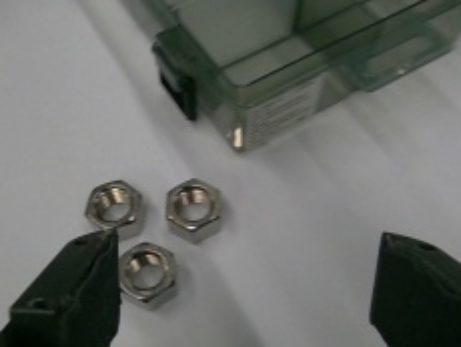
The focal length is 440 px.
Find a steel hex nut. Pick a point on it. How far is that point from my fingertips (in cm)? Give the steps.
Where the fingertips would meet: at (238, 251), depth ≈ 11.2 cm
Steel hex nut: at (147, 261), depth ≈ 16.9 cm
Forward = object depth - fingertip depth = 16.9 - 11.2 = 5.7 cm
Right of the fingertips ≈ -3.1 cm
Down from the fingertips ≈ 0.7 cm
Distance = √(forward² + right² + down²) = √(5.7² + (-3.1)² + 0.7²) = 6.5 cm
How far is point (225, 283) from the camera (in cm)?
16.4
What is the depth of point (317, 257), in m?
0.166
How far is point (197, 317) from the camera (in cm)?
16.0
